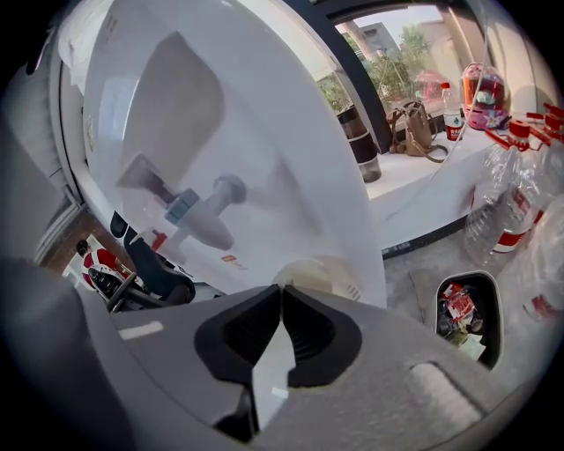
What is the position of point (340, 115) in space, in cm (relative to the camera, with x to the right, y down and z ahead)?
(16.3, -29.8, 29.7)

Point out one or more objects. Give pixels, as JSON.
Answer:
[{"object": "black waste bin", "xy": [465, 312]}, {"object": "cup", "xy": [320, 275]}, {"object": "blue tap", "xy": [198, 208]}]

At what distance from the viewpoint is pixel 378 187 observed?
0.363 metres

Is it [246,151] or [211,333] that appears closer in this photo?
[211,333]

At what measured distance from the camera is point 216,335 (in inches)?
1.61

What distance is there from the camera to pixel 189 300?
0.701m

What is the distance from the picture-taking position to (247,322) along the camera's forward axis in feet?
0.204

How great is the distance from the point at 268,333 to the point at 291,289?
3.8 cm

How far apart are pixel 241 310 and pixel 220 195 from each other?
9.4 centimetres

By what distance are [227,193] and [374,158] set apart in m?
0.440

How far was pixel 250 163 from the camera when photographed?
89 mm

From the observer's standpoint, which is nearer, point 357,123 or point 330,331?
point 330,331

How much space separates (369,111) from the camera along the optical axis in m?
0.354

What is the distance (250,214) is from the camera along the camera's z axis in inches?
4.71

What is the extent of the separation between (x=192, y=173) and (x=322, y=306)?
0.147 m

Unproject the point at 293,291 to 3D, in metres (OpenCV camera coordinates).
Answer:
(0.008, 0.051, 0.092)

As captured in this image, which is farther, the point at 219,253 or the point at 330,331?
the point at 219,253

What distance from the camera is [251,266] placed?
0.187 m
